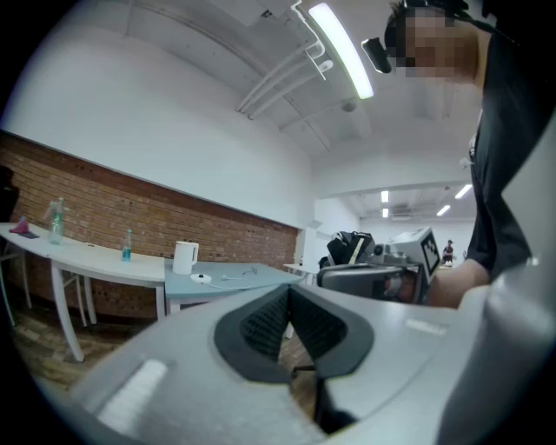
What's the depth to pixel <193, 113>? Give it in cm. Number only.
100.1
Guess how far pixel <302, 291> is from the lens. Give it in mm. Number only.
97
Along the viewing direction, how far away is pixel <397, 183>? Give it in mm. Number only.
1542
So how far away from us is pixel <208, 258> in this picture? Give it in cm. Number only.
128.6
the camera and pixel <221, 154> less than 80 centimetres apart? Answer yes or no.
No
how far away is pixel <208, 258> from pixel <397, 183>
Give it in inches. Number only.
107.6
